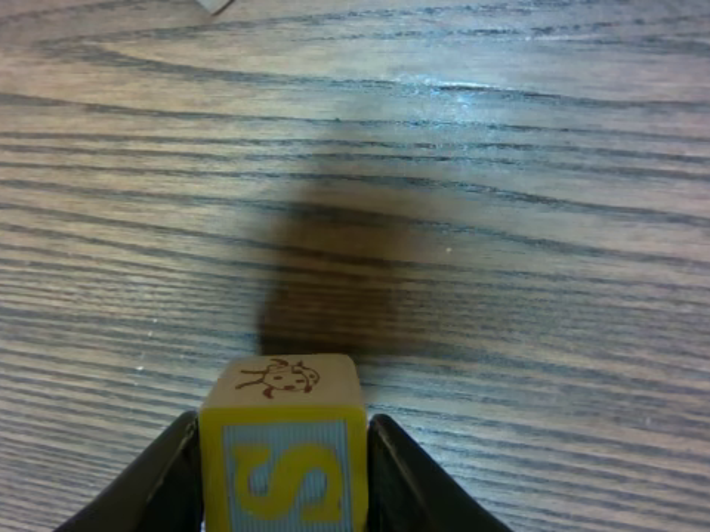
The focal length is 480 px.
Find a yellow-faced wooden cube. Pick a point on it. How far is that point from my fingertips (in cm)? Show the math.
Where the fingertips would meet: at (282, 440), depth ~ 9.5 cm
Yellow-faced wooden cube: at (283, 415), depth ~ 8.4 cm
Forward = object depth - fingertip depth = 8.4 - 9.5 = -1.1 cm
Right of the fingertips ~ 0.0 cm
Down from the fingertips ~ -0.8 cm
Total distance = sqrt(forward**2 + right**2 + down**2) = sqrt((-1.1)**2 + 0.0**2 + (-0.8)**2) = 1.4 cm
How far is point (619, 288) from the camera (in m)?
0.108
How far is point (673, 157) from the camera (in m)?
0.103
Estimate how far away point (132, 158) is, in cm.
12.6
